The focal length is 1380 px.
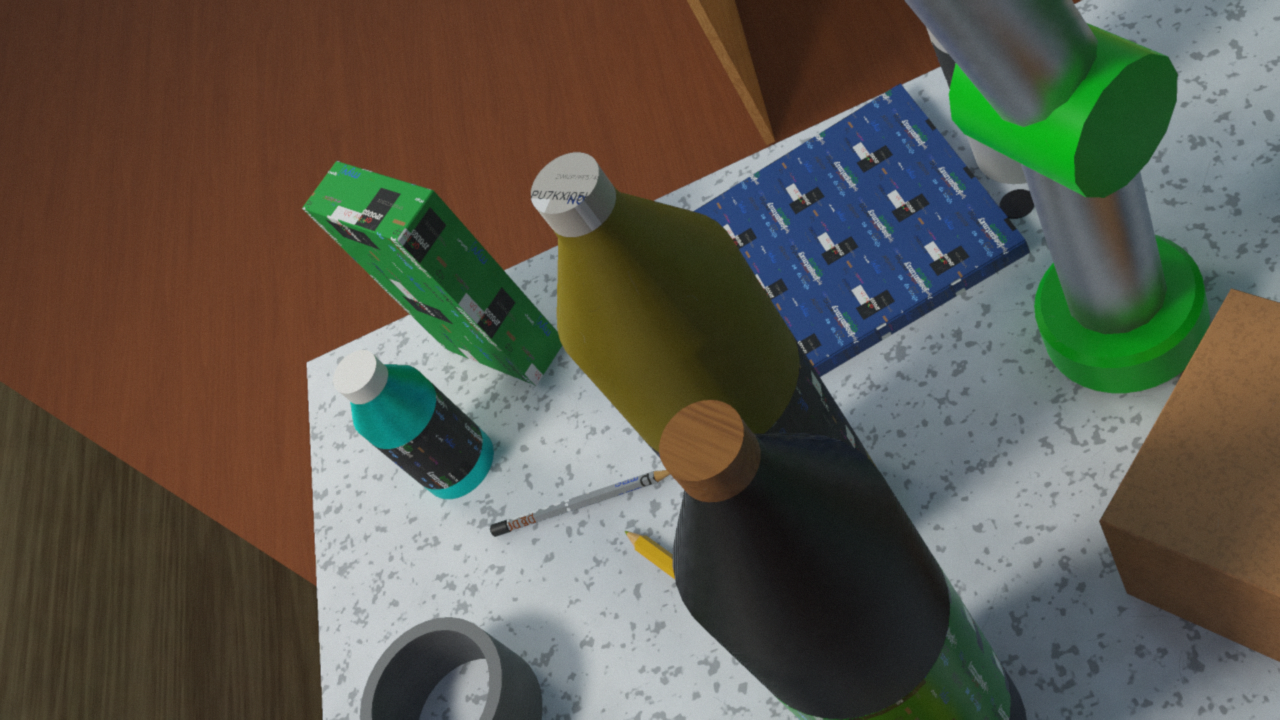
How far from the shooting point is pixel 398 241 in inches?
31.13

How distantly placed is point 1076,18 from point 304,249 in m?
2.019

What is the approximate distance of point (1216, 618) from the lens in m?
0.637

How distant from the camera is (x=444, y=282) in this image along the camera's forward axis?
827 millimetres

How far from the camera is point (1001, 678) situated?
24.81 inches

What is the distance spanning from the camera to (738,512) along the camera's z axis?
46.3 cm

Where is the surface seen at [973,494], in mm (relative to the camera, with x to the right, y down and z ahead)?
(180, 73, 746)

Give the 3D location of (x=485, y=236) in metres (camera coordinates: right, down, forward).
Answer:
(-0.251, -0.201, 2.245)

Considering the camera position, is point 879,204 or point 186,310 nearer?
point 879,204

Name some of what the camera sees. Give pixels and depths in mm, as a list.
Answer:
- bottle (821, 578): 477 mm
- coin (1017, 203): 830 mm

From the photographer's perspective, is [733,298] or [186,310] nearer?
[733,298]

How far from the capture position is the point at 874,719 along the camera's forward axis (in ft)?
1.804

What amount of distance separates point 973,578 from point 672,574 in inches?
6.70

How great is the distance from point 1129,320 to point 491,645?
1.258ft

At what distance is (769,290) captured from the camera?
86.1 cm

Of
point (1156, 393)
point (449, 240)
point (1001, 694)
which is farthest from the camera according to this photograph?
point (449, 240)

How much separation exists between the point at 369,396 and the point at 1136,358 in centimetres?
43.0

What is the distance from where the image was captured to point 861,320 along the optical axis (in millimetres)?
820
